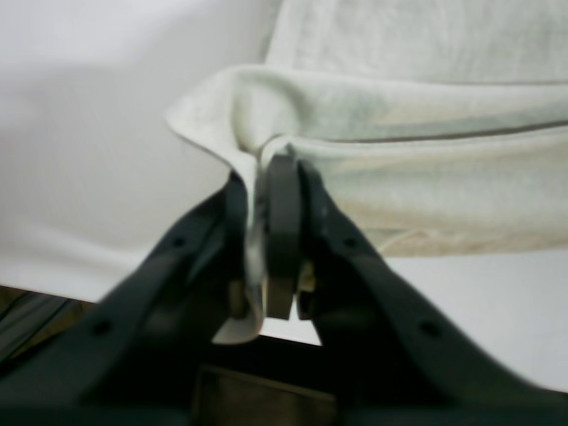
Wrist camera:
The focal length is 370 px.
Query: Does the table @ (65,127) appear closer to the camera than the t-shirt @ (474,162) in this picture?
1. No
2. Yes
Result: 1.
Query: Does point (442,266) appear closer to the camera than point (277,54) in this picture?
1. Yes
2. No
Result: 2.
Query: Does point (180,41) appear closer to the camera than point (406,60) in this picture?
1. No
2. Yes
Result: 1.
